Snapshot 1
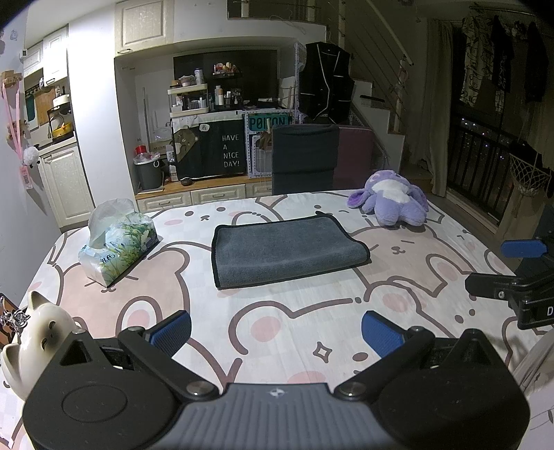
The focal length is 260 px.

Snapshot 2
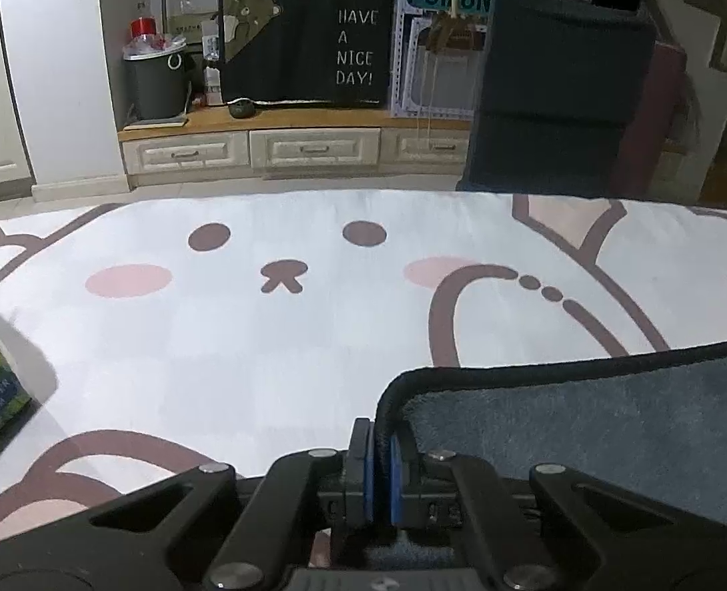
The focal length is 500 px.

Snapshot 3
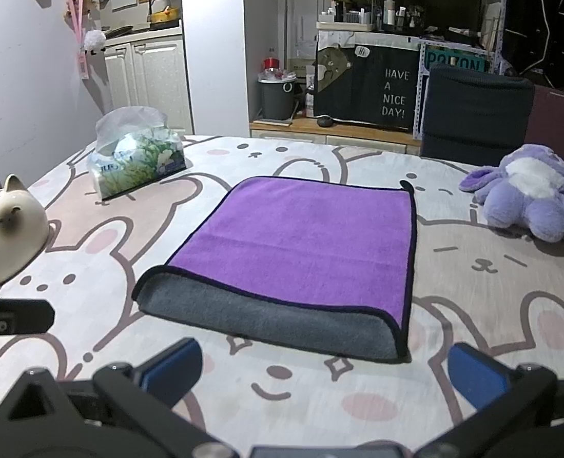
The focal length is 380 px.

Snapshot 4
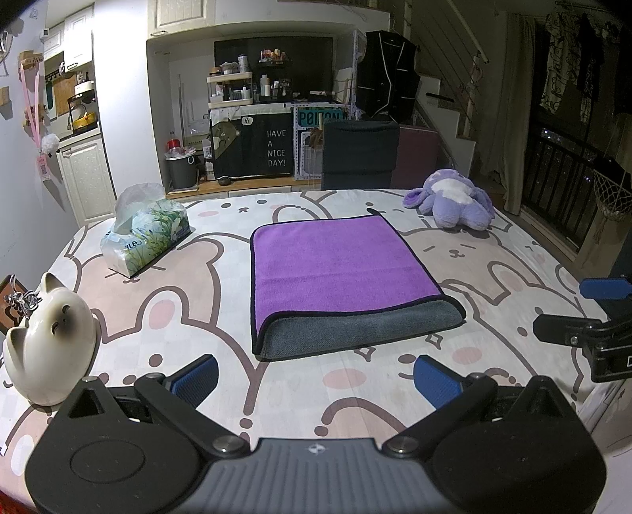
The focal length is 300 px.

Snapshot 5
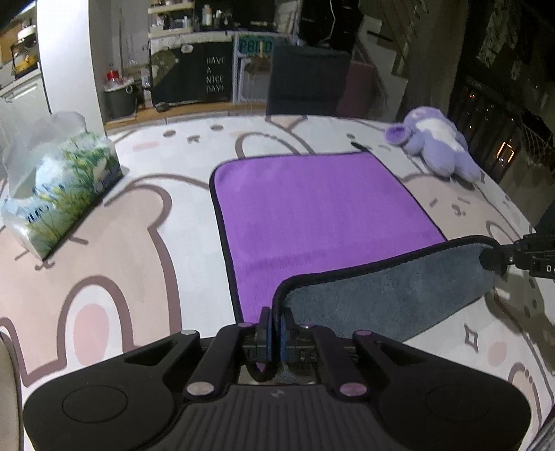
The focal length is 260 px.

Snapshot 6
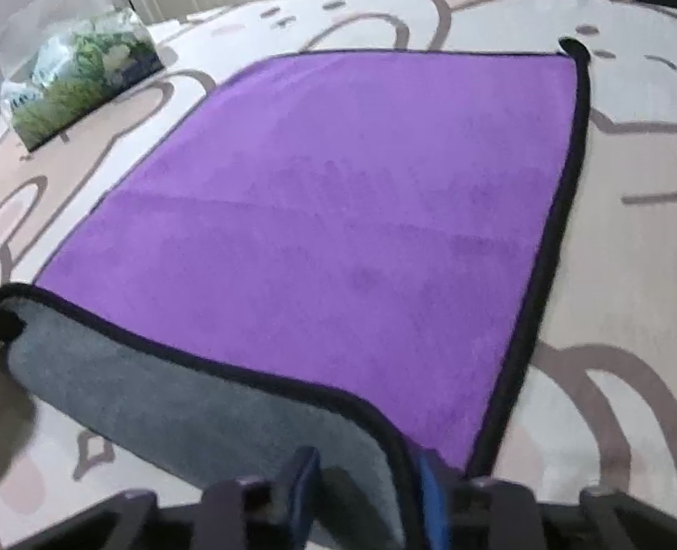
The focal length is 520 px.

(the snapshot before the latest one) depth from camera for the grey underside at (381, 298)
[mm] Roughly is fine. About 188 mm
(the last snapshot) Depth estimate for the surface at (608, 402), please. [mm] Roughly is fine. About 165 mm
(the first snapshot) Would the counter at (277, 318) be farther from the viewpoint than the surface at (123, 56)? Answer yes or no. No
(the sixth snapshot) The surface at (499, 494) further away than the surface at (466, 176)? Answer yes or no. No
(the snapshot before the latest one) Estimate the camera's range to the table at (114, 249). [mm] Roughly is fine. About 244 mm
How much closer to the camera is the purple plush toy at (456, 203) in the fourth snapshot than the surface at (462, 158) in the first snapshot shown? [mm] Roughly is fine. 1689 mm
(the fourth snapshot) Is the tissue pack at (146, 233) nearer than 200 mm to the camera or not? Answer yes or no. No
